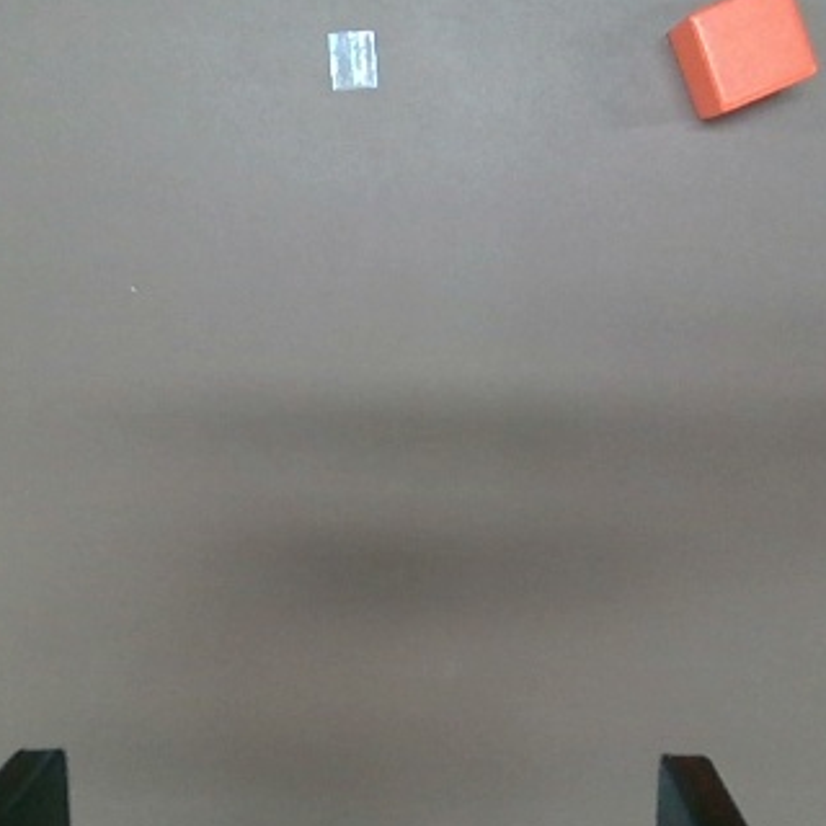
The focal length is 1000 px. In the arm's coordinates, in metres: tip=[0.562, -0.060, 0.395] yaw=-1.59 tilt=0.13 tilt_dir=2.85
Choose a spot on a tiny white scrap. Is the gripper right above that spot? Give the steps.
Tiny white scrap: at (354, 65)
Spot straight below the gripper: (435, 354)
Gap right in the picture ~ -0.040 m
Gap up in the picture ~ 0.156 m
Picture right, in the arm's axes = (cos(yaw), sin(yaw)) = (cos(-1.59), sin(-1.59)) = (-0.019, -1.000)
Picture up, in the arm's axes = (-sin(yaw), cos(yaw)) = (1.000, -0.019)
Move = gap right * picture right + gap up * picture up = -0.040 * (-0.019, -1.000) + 0.156 * (1.000, -0.019) = (0.157, 0.037) m
New position = tip + move = (0.562, -0.060) + (0.157, 0.037) = (0.719, -0.023) m
Length of the move = sqrt(0.157**2 + 0.037**2) = 0.161 m
Lined up (within 0.02 m)? 0.161 >= 0.02, so no
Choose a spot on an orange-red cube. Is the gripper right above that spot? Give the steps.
Orange-red cube: at (744, 45)
Spot straight below the gripper: (435, 354)
Gap right in the picture ~ 0.151 m
Gap up in the picture ~ 0.156 m
Picture right, in the arm's axes = (cos(yaw), sin(yaw)) = (cos(-1.59), sin(-1.59)) = (-0.019, -1.000)
Picture up, in the arm's axes = (-sin(yaw), cos(yaw)) = (1.000, -0.019)
Move = gap right * picture right + gap up * picture up = 0.151 * (-0.019, -1.000) + 0.156 * (1.000, -0.019) = (0.153, -0.154) m
New position = tip + move = (0.562, -0.060) + (0.153, -0.154) = (0.715, -0.214) m
Length of the move = sqrt(0.153**2 + (-0.154)**2) = 0.217 m
Lined up (within 0.02 m)? 0.217 >= 0.02, so no
